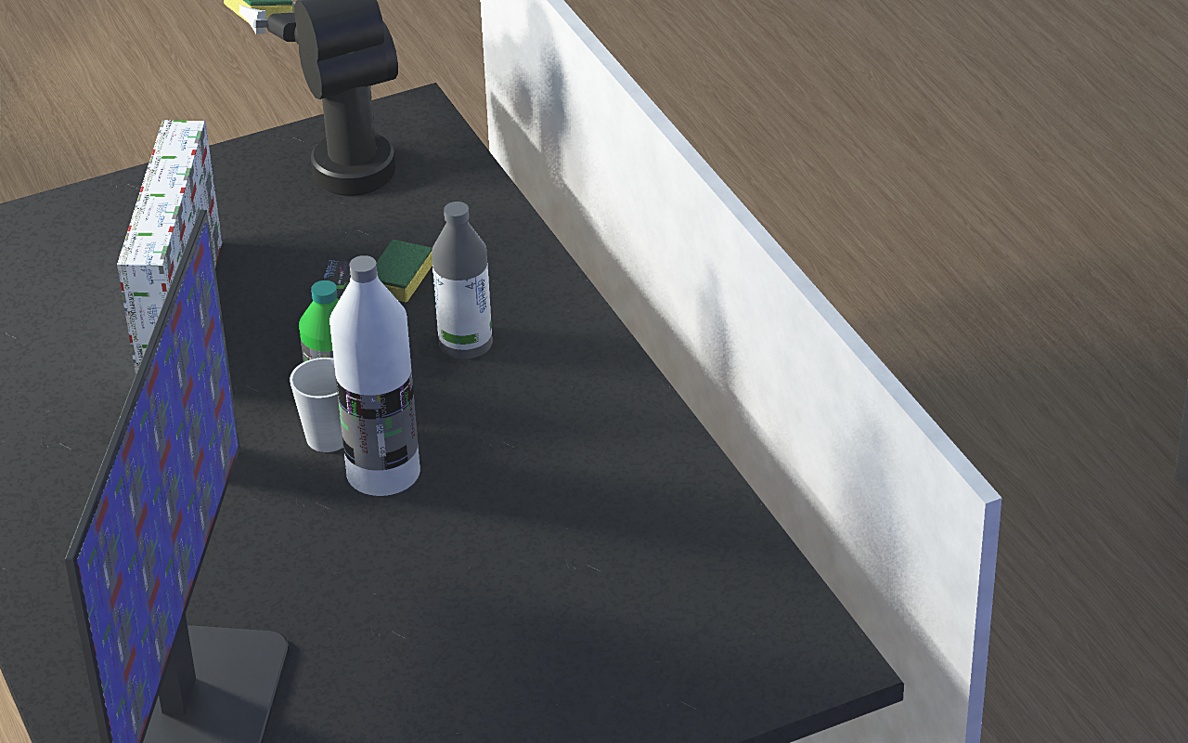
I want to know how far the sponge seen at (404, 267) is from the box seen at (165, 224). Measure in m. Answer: about 0.34 m
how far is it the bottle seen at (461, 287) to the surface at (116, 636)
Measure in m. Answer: about 0.86 m
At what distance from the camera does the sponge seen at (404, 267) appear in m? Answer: about 3.61 m
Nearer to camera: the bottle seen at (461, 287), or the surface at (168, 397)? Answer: the surface at (168, 397)
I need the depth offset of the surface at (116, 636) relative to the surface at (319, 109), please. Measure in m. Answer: about -2.39 m
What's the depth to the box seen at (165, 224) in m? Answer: about 3.42 m
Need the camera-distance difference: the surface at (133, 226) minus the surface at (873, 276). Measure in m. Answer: about -1.26 m
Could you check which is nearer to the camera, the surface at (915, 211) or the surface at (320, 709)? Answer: the surface at (320, 709)
